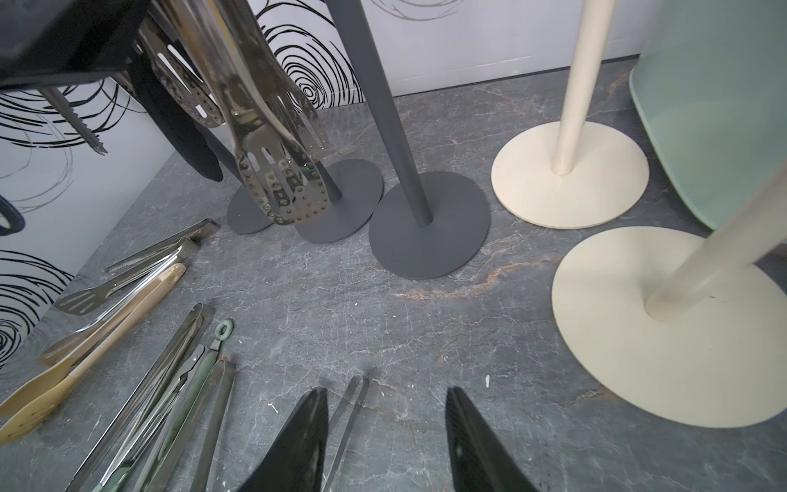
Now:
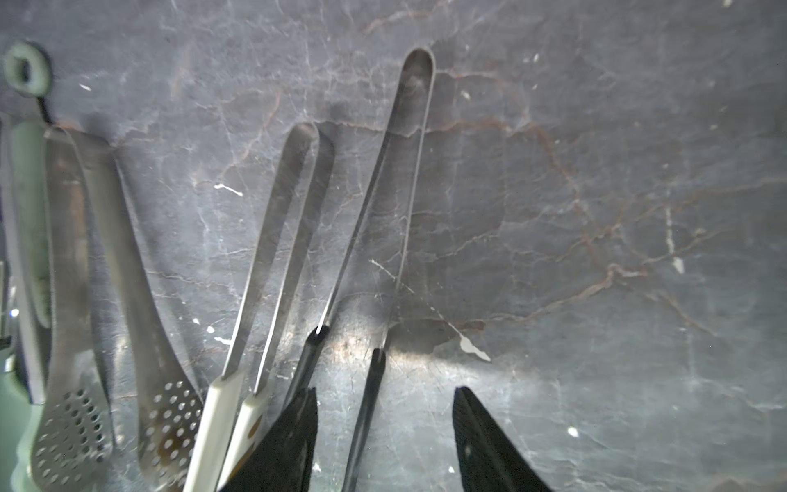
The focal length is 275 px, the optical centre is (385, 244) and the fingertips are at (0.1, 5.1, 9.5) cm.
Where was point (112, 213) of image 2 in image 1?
[220, 404]
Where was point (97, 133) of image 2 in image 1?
[234, 362]
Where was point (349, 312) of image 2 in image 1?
out of view
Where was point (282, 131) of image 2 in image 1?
[305, 386]
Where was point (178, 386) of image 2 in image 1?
out of view
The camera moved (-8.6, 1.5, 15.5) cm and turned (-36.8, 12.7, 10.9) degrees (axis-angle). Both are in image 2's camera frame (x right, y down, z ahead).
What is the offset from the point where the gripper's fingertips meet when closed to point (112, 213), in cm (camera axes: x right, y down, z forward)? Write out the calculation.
Same point in image 1: (220, 404)
Lens distortion: small, but non-square pixels can throw off triangulation
Estimated depth ≈ 13.9 cm
Right of the camera = (x − centre x) × depth / focal length = (112 − 385) × 13.9 / 275 = -13.8 cm
Down from the camera = (y − centre y) × depth / focal length = (213 − 244) × 13.9 / 275 = -1.6 cm
Offset = (right, down, depth) − fingertips = (-13.8, -1.6, 13.9) − (0.1, 5.1, 9.5) = (-13.9, -6.7, 4.4) cm
Between the fingers? no
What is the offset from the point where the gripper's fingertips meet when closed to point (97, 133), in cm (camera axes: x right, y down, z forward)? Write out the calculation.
Same point in image 1: (234, 362)
Lens distortion: small, but non-square pixels can throw off triangulation
Estimated depth ≈ 14.3 cm
Right of the camera ≈ -15.0 cm
Down from the camera ≈ -5.4 cm
Offset = (right, down, depth) − fingertips = (-15.0, -5.4, 14.3) − (0.1, 5.1, 9.5) = (-15.1, -10.5, 4.8) cm
Between the fingers? no
